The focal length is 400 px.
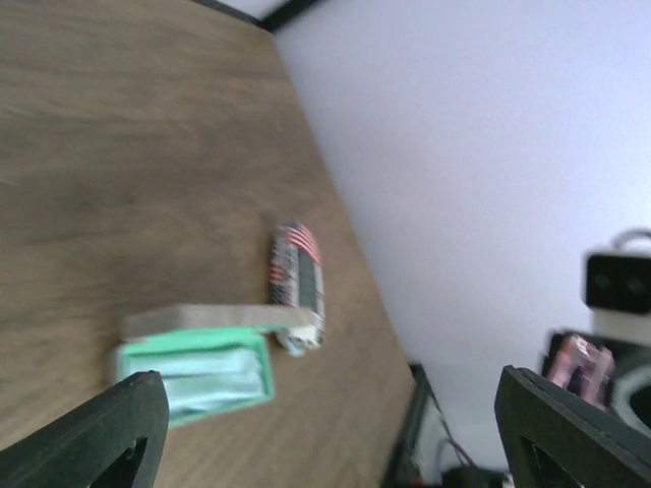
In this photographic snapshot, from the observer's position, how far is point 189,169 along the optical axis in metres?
0.42

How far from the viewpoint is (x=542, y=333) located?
2.374 feet

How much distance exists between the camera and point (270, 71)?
0.66 meters

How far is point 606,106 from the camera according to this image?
599 millimetres

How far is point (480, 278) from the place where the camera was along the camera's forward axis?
740 millimetres

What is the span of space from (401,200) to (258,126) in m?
0.31

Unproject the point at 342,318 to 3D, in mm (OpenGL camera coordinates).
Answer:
(19, -108, -606)

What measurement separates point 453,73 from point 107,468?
0.72 meters

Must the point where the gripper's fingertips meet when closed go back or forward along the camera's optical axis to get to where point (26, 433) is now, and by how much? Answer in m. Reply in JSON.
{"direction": "forward", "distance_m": 0.137}

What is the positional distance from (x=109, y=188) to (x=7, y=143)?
0.240 feet

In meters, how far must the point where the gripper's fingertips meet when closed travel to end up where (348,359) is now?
0.51

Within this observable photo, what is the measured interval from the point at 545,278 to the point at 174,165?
629mm

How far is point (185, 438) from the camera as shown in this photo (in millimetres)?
319

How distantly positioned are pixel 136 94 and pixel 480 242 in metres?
0.59

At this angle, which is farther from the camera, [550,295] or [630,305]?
[550,295]

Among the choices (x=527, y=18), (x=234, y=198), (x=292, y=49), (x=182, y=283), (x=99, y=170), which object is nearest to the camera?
(x=99, y=170)

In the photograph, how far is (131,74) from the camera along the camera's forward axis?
15.41 inches

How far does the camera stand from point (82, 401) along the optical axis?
26.3cm

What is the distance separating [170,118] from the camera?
1.380 feet

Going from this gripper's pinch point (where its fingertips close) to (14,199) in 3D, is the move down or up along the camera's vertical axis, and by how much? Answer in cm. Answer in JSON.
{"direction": "up", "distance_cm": 6.7}

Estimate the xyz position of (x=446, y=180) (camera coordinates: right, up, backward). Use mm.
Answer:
(209, 121, -716)

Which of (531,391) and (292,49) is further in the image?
(292,49)

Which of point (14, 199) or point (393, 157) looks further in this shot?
point (393, 157)

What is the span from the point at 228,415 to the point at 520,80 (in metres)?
0.64

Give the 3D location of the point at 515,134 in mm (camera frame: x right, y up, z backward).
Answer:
(308, 187, -656)

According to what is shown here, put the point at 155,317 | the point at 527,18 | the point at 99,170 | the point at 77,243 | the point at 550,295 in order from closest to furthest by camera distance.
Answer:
the point at 155,317
the point at 77,243
the point at 99,170
the point at 527,18
the point at 550,295

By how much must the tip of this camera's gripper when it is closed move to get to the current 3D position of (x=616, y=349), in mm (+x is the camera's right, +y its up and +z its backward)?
(186, -32, -161)
